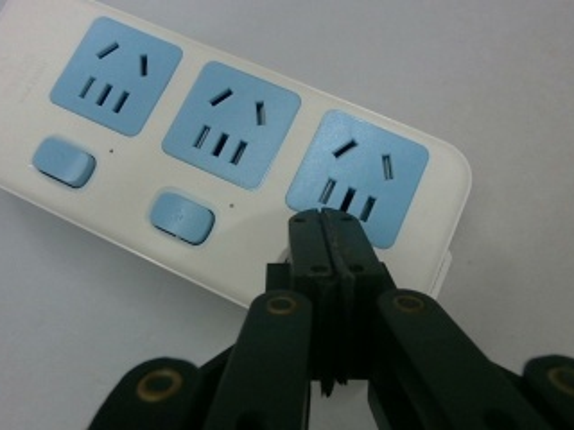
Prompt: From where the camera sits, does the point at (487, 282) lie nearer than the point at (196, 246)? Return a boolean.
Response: False

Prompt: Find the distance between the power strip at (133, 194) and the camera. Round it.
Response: Its depth is about 5 inches.

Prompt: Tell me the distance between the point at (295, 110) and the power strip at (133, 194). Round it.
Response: I'd say 2 inches.

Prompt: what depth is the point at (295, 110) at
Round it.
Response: Close to 5 inches.

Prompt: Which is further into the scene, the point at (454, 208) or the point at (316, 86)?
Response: The point at (316, 86) is the farther one.

